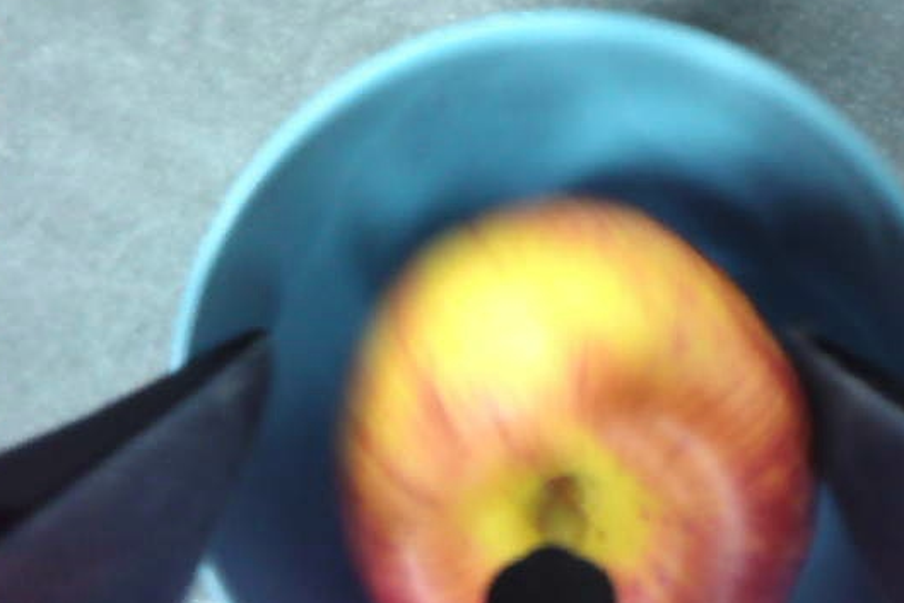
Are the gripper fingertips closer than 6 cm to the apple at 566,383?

yes

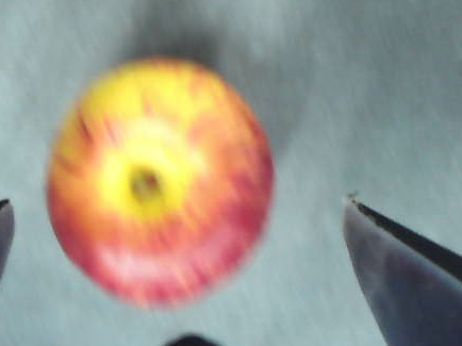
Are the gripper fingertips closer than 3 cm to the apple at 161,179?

yes

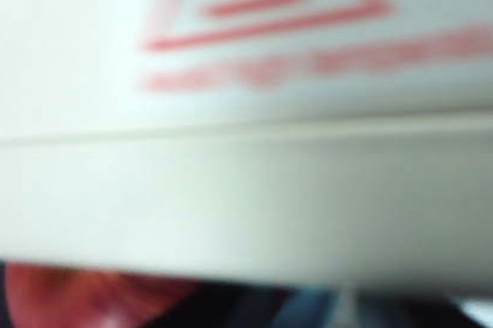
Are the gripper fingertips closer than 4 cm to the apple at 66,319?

no

